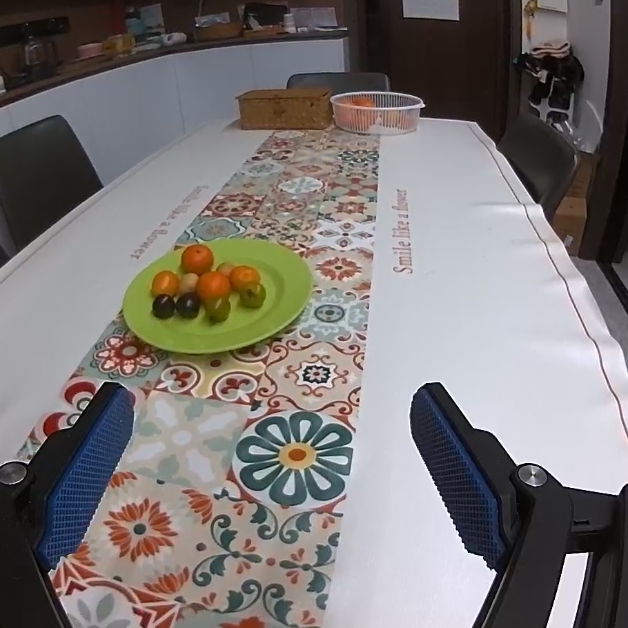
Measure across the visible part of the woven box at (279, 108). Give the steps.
Physical span ≈ 25.7 cm
Opposite edges: (239, 109), (331, 108)
Span in pixels = sqrt((331 - 239)^2 + (109 - 108)^2) = 92 px
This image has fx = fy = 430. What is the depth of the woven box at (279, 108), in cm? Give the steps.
Distance from the camera = focal length * physical span / span in pixels = 430 * 25.7 / 92 = 120.1 cm
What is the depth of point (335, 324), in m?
0.441
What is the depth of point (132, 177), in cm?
91.8
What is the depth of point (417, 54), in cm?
213.7
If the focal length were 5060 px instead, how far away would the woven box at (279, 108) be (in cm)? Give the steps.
Distance from the camera = focal length * physical span / span in pixels = 5060 * 25.7 / 92 = 1413.5 cm
